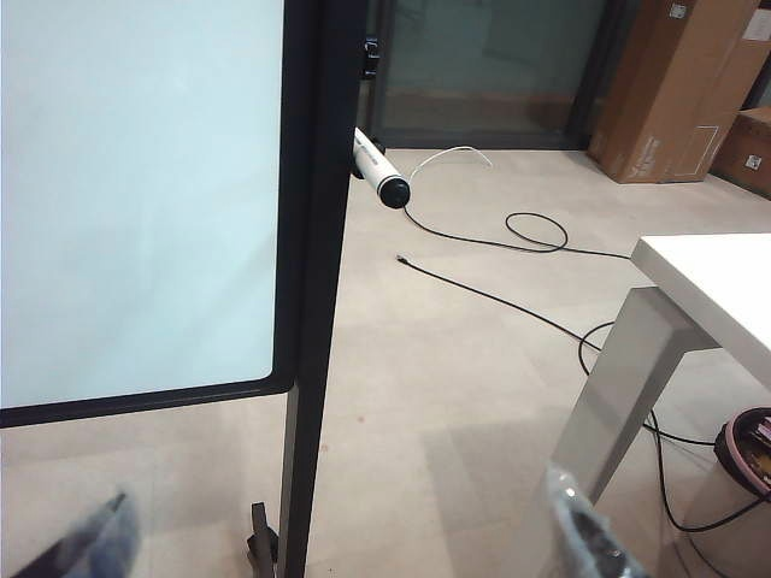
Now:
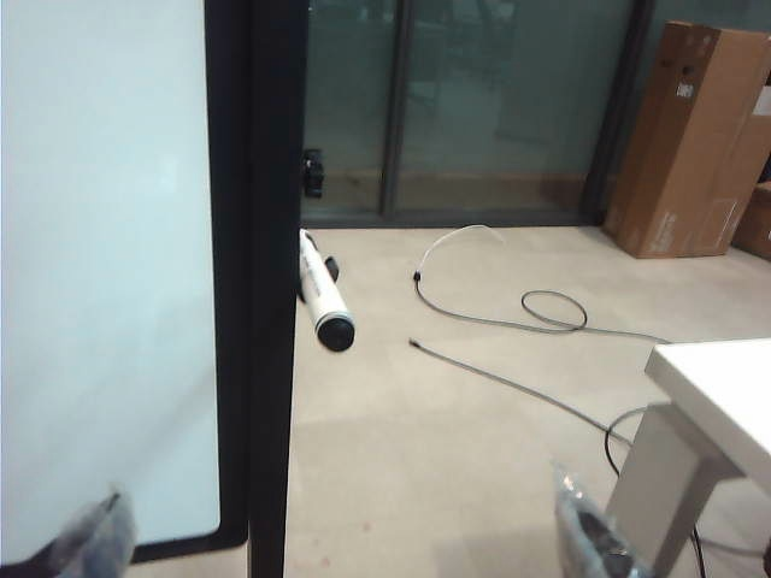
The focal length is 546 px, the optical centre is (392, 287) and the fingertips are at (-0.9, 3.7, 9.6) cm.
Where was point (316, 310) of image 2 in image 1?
[375, 174]
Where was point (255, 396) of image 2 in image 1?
[310, 257]
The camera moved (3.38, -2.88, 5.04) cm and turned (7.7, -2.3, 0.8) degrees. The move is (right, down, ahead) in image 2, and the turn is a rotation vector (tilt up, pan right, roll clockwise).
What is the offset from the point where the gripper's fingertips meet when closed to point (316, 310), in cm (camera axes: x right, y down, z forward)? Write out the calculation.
Match in image 1: (375, 174)
Lens distortion: small
Without the rotation = (375, 174) rotated by (-7.7, 2.3, -0.8) degrees = (396, 249)
Parallax in x = 396 − 316 = 80 px
Pixels from centre = 396 − 392 = 4 px
Depth = (focal length × move right − pixels from centre × move ahead) ÷ parallax = (546 × 3.38 − 4 × 5.04) ÷ 80 = (1845.48 − 20.16) ÷ 80 = 1825.32 ÷ 80 = 22.8 cm
Right of the camera = (x − centre x) × depth ÷ focal length = (316 − 392) × 22.8 ÷ 546 = -3.2 cm
Down from the camera = (y − centre y) × depth ÷ focal length = (310 − 287) × 22.8 ÷ 546 = 1.0 cm
Offset = (right, down, depth) − fingertips = (-3.2, 1.0, 22.8) − (-0.9, 3.7, 9.6) = (-2.3, -2.7, 13.2) cm
Is that point where the fingertips would close? no
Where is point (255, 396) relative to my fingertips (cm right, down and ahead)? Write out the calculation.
Match in image 1: (310, 257)
Lens distortion: small
Without the rotation = (310, 257) rotated by (-7.7, 2.3, -0.8) degrees = (332, 331)
Parallax in x = 332 − 255 = 77 px
Pixels from centre = 332 − 392 = -60 px
Depth = (focal length × move right − pixels from centre × move ahead) ÷ parallax = (546 × 3.38 − (-60) × 5.04) ÷ 77 = (1845.48 − (-302.4)) ÷ 77 = 2147.88 ÷ 77 = 27.9 cm
Right of the camera = (x − centre x) × depth ÷ focal length = (255 − 392) × 27.9 ÷ 546 = -7.0 cm
Down from the camera = (y − centre y) × depth ÷ focal length = (396 − 287) × 27.9 ÷ 546 = 5.6 cm
Offset = (right, down, depth) − fingertips = (-7.0, 5.6, 27.9) − (-0.9, 3.7, 9.6) = (-6.1, 1.9, 18.3) cm
Is that point where the fingertips would close? no
